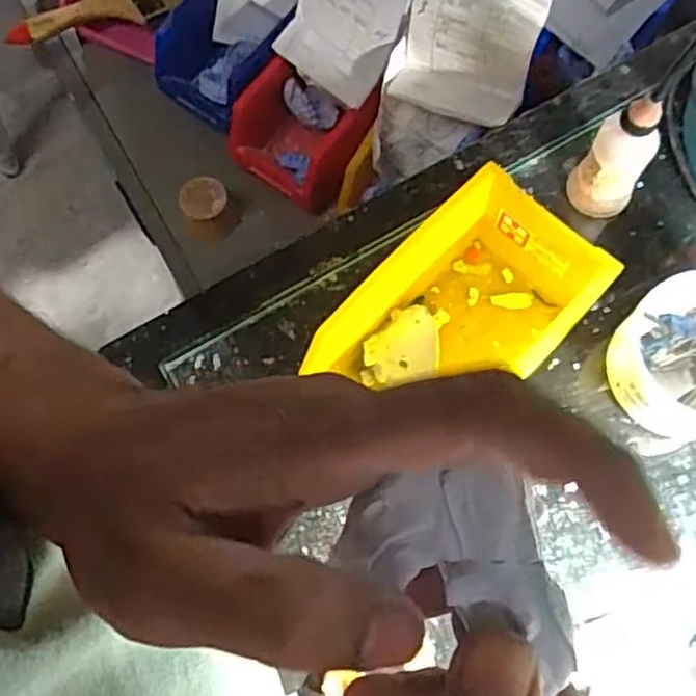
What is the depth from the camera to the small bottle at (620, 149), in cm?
47.5
